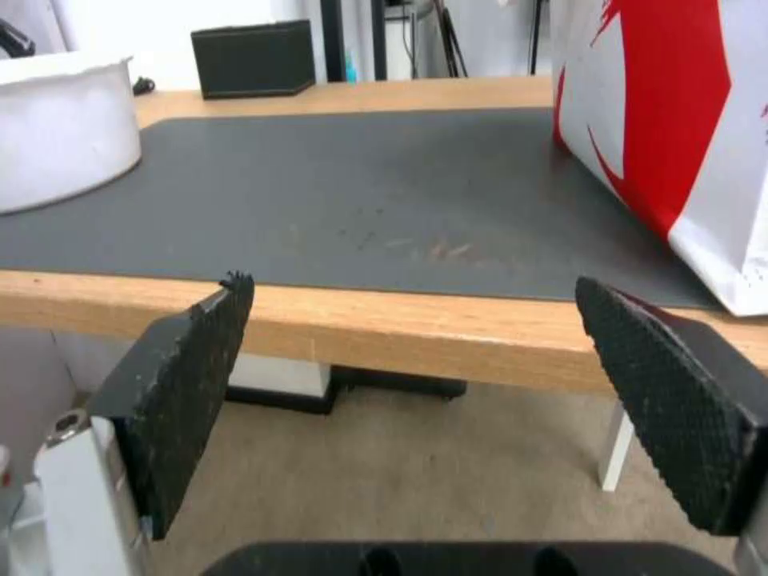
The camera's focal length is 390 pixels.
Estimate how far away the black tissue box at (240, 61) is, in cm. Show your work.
True span: about 22.3 cm
Edges: (197, 66), (312, 55)
Apparent span = sqrt((312 - 197)^2 + (66 - 55)^2) = 116 px
Distance = focal length * true span / apparent span = 390 * 22.3 / 116 = 75.0 cm
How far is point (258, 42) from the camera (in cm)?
72.6
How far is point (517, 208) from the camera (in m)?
0.311
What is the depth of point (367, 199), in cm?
34.4
